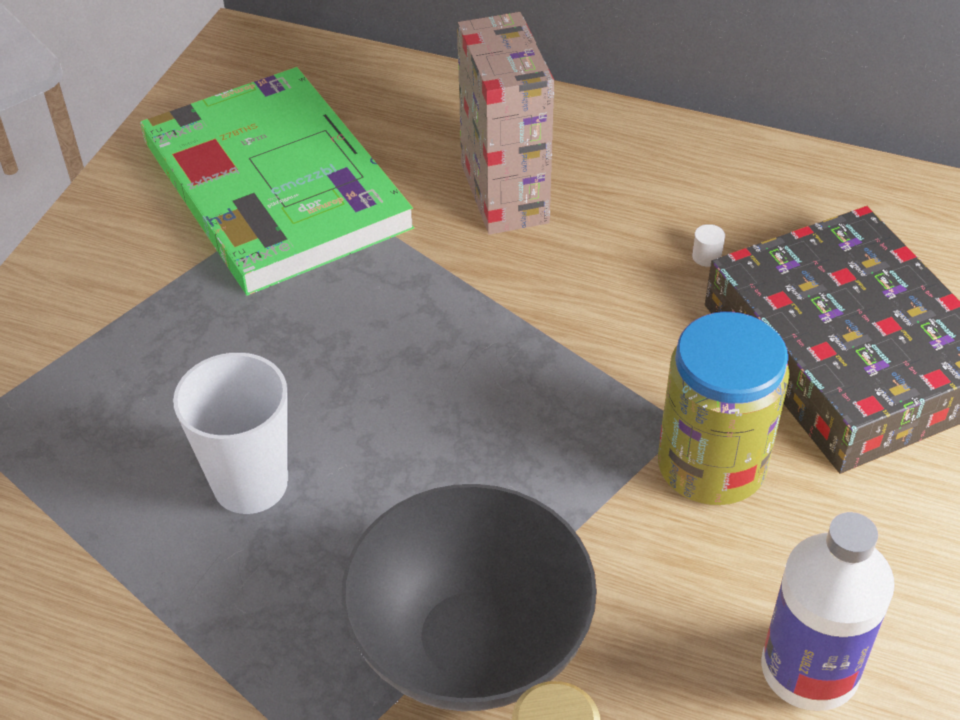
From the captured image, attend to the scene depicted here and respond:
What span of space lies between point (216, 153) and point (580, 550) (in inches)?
23.04

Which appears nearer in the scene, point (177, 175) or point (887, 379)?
point (887, 379)

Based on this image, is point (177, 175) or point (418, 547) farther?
point (177, 175)

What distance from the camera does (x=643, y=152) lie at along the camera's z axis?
1.388 metres

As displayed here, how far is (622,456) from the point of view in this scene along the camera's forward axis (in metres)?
1.138

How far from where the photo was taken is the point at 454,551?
1055mm

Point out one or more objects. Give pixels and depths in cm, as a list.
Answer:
- book (275, 179): 132.9 cm
- box (852, 333): 114.7 cm

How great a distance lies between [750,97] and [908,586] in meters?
0.574

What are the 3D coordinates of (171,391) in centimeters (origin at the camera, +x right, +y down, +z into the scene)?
(-26.0, 2.7, 119.0)

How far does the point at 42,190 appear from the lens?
271.6 centimetres

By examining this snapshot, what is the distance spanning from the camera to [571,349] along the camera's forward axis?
1216mm

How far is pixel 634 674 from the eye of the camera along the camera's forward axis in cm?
100.7

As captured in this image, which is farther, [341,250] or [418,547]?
[341,250]

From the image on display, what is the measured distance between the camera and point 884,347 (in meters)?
1.136

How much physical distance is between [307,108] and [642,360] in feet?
1.452

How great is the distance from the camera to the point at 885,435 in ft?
3.641

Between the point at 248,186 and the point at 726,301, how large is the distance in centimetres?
45.8

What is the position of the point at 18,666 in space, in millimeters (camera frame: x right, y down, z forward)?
(-333, 221, 1018)
